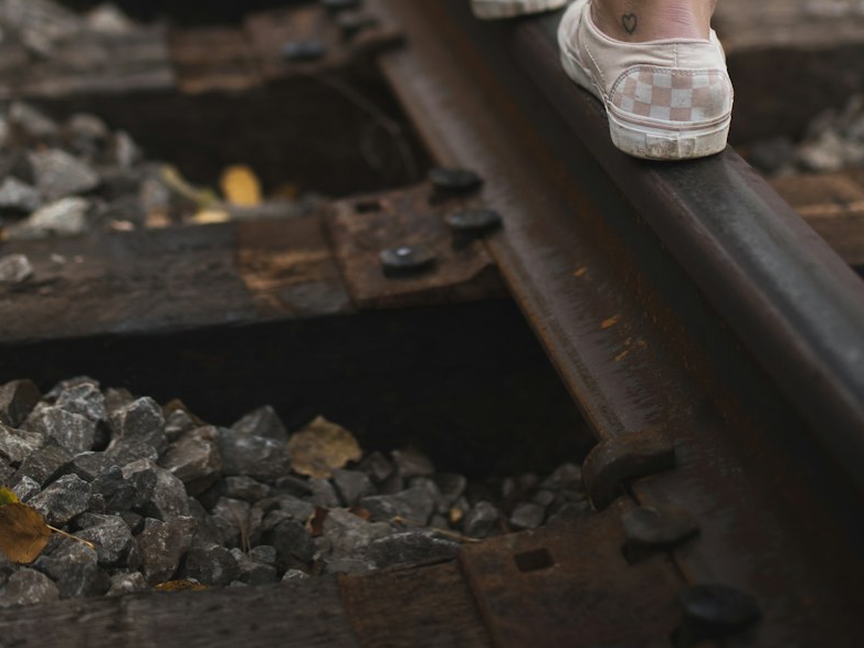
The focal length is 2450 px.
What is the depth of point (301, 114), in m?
1.929
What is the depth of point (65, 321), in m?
1.533
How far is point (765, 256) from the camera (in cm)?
134.4
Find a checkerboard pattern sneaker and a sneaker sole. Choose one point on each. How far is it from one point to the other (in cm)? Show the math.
Checkerboard pattern sneaker: pixel (651, 86), depth ~ 147.0 cm
Sneaker sole: pixel (651, 135), depth ~ 146.8 cm
Gap across the image ~ 2.9 cm
Depth gap = 147.0 - 146.8 = 0.2 cm
Straight-line distance = sqrt(gap across the image**2 + depth gap**2) = sqrt(2.9**2 + 0.2**2) = 2.9 cm
